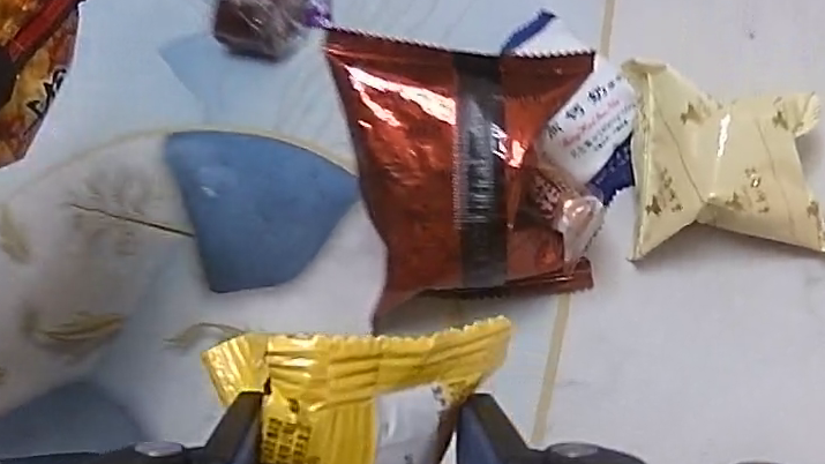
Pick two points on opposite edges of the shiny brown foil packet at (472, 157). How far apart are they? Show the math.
Real size: about 7.8 cm
Edges: (458, 51), (490, 292)
Size in the image = sqrt((490 - 458)^2 + (292 - 51)^2) = 243 px
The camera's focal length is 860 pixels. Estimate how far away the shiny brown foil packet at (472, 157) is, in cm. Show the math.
Depth = focal length * real size / size in the image = 860 * 7.8 / 243 = 27.6 cm
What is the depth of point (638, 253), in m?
0.290
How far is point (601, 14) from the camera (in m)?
0.357
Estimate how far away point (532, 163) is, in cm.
26.2
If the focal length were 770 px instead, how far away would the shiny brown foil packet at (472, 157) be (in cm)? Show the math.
Depth = focal length * real size / size in the image = 770 * 7.8 / 243 = 24.7 cm
